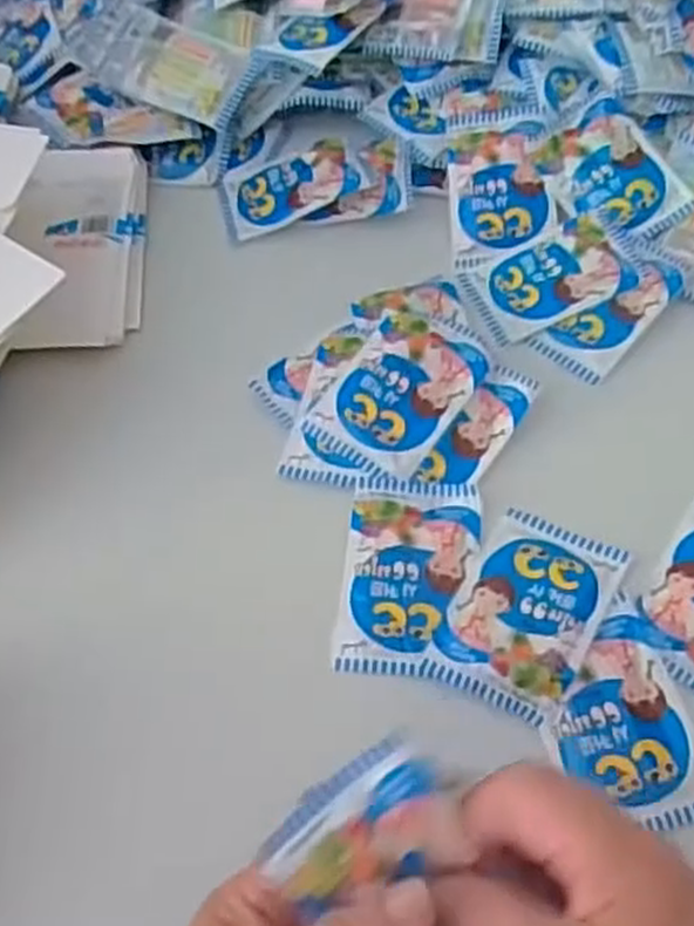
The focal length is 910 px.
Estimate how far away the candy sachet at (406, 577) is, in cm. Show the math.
Edge pixels: (422, 484), (393, 675)
Actual size ≈ 9.3 cm
Size in pixels = √((422 − 393)² + (675 − 484)²) = 193 px
Distance from the camera = focal length × actual size ÷ size in pixels = 910 × 9.3 ÷ 193 = 43.8 cm
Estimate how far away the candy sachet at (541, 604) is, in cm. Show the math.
Edge pixels: (567, 530), (483, 701)
Actual size ≈ 8.9 cm
Size in pixels = √((567 − 483)² + (701 − 530)²) = 191 px
Distance from the camera = focal length × actual size ÷ size in pixels = 910 × 8.9 ÷ 191 = 42.4 cm
